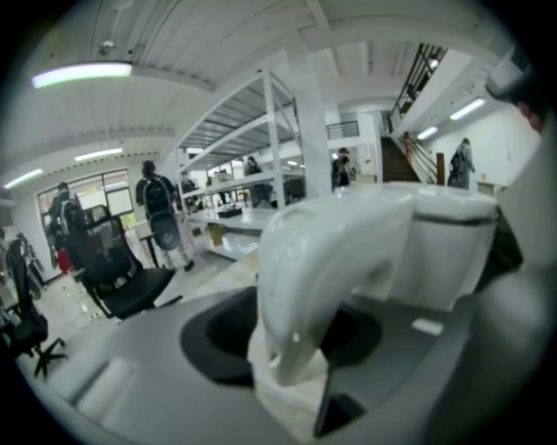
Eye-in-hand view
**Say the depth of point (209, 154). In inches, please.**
51.2 inches

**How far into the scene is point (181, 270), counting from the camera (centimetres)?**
150.5 centimetres

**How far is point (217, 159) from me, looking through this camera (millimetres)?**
1589 millimetres

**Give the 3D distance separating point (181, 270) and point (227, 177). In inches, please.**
58.5 inches

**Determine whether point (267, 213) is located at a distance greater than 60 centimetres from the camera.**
Yes

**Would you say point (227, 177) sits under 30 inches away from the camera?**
No

